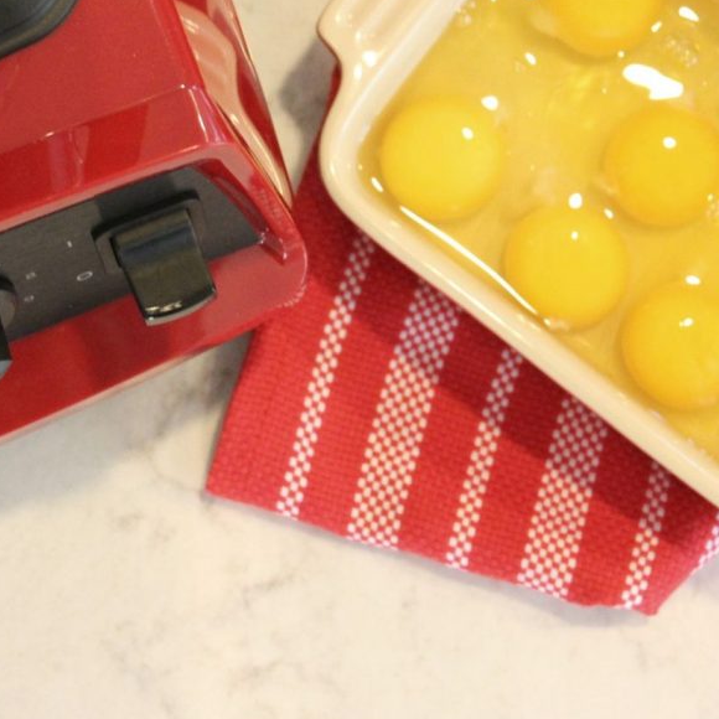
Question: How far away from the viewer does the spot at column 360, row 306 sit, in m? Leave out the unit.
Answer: 0.723

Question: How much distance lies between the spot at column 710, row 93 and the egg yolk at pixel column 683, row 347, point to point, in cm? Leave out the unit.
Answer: 8.3

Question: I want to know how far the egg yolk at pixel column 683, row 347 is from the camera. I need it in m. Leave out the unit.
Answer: 0.696

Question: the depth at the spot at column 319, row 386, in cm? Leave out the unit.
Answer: 72.1

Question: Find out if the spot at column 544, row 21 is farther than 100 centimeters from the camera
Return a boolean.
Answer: false

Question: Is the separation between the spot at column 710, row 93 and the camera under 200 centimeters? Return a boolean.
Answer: true

